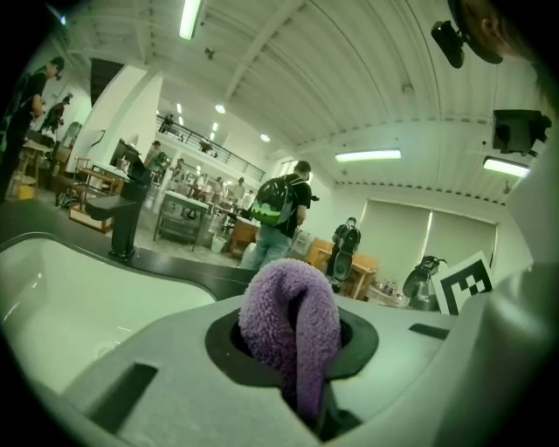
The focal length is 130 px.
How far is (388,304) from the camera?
2185mm

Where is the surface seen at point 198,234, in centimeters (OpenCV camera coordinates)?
(-147.6, 17.6, 202.7)

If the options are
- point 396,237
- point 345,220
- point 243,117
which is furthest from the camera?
point 345,220

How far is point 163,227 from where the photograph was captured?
69.60 inches

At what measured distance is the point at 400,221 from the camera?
2.782 meters

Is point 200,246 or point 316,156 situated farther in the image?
point 316,156

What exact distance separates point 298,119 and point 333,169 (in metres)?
1.881

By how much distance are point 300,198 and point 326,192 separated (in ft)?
11.917

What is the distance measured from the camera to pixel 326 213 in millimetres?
4293

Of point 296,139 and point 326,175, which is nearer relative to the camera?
point 296,139

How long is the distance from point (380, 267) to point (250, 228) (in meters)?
3.263

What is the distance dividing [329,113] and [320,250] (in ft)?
9.437

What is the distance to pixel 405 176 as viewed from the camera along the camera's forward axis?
231.9 cm

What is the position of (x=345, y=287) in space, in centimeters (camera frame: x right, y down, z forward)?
(137.7, 145.9, 271.7)

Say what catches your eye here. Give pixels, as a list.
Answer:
- purple cloth [293, 323]

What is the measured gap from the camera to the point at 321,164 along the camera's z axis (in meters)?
3.577

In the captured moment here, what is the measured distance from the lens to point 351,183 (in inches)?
153.50

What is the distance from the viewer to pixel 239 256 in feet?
8.056
